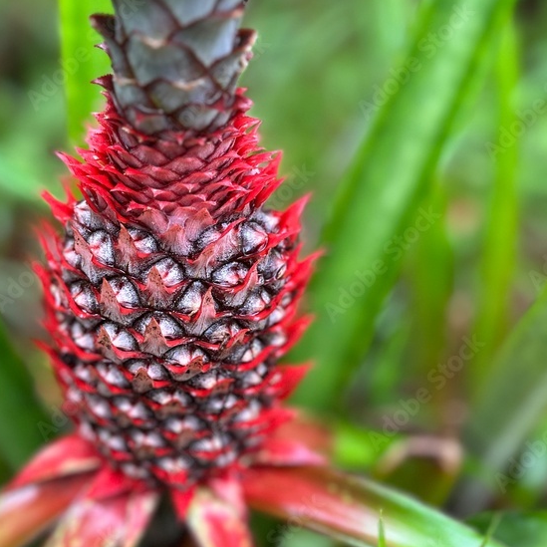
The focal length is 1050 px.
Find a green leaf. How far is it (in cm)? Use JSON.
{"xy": [499, 212], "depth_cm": 39.2}
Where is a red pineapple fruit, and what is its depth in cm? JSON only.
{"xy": [171, 244], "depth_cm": 28.5}
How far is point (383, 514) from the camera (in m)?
0.312
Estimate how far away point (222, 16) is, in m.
0.259
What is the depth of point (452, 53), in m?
0.353
